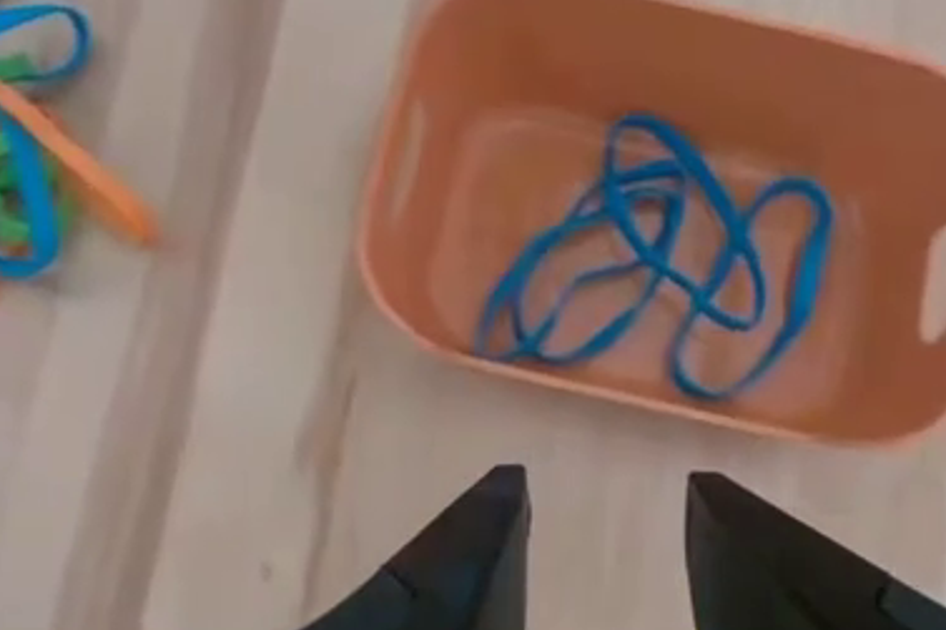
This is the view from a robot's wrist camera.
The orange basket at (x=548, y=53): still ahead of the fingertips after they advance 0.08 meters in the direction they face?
yes
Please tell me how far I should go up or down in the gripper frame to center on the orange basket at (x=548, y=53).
up 0.057 meters
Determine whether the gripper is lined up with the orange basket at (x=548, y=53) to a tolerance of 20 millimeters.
no
